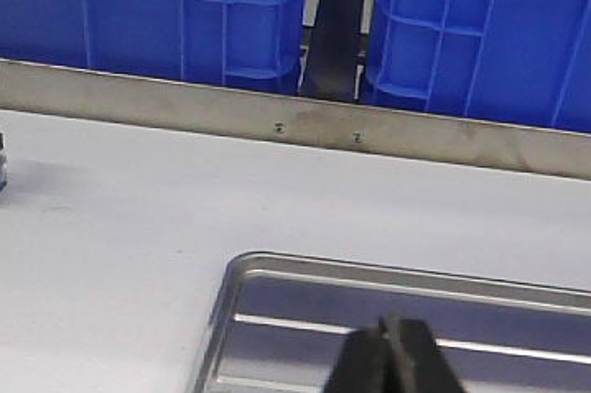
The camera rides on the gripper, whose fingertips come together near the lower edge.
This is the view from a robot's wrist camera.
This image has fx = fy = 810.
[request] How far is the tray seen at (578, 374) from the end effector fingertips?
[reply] Around 30.6 cm, I'd say.
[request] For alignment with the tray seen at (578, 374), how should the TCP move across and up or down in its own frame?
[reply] It's 9.6 cm right and 16.5 cm down in the gripper's frame.
